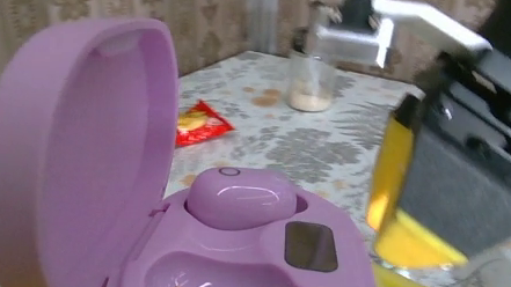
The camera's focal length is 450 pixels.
1. Horizontal direction for moving the lid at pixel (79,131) to the purple charging case at pixel (233,282)? (left/right)
right
2. Seen from the wrist camera, is moving the lid toward the earbud a move to the right or to the left?
right
3. To put the purple charging case at pixel (233,282) at the lid, which way in the frame must it move? Answer with up or down.
up
4. When the earbud is moved to the purple charging case at pixel (233,282), is the motion up or down in the image?
down
5. Is the earbud thinner than 30mm in width? Write 1 for yes and 0 for no.
1
